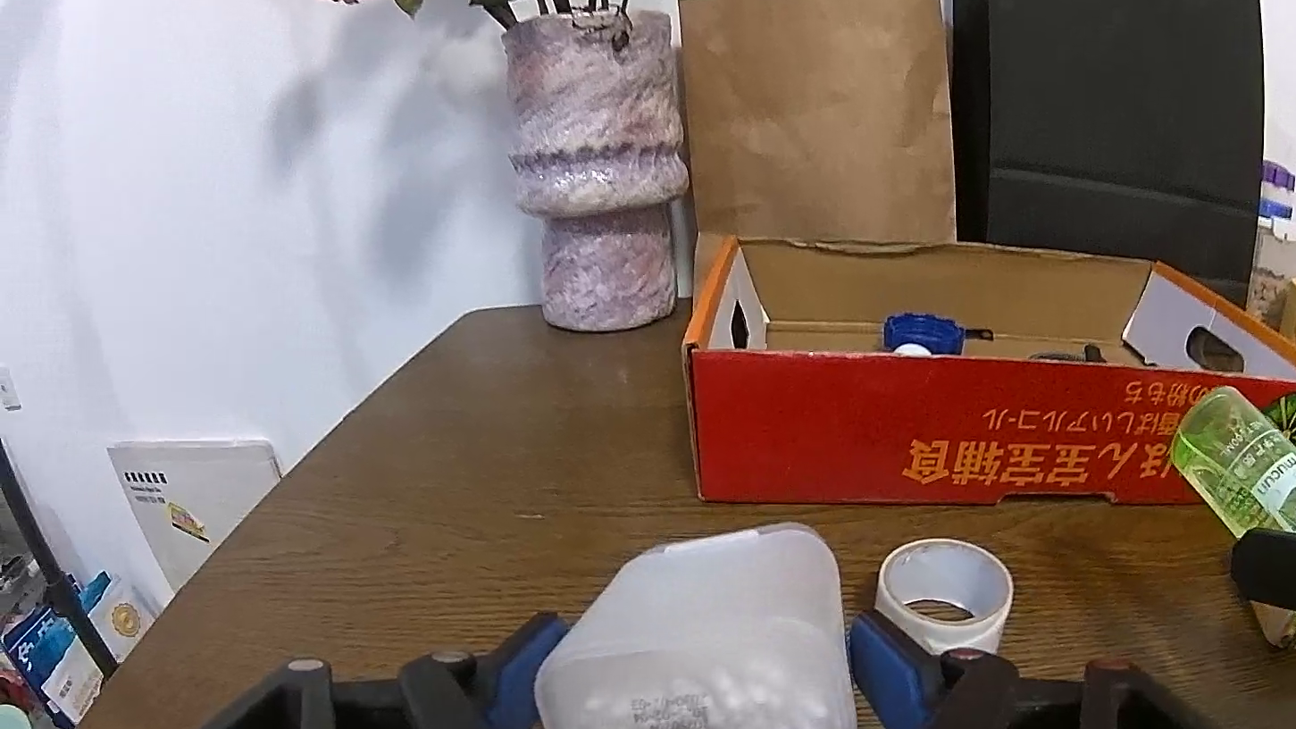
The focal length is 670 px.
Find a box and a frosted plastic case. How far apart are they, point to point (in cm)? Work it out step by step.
Box: pixel (801, 409), depth ≈ 25.8 cm
Frosted plastic case: pixel (702, 683), depth ≈ 11.1 cm
Offset in the image plane ≈ 6.9 cm
Depth offset = 25.8 - 11.1 = 14.7 cm
Total distance = √(offset in the image plane² + depth offset²) = √(6.9² + 14.7²) = 16.2 cm
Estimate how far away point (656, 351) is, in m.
0.454
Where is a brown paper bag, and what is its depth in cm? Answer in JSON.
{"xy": [815, 91], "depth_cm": 43.7}
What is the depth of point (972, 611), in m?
0.217
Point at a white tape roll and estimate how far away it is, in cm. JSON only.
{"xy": [960, 574], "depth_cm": 21.6}
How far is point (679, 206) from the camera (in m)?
0.527
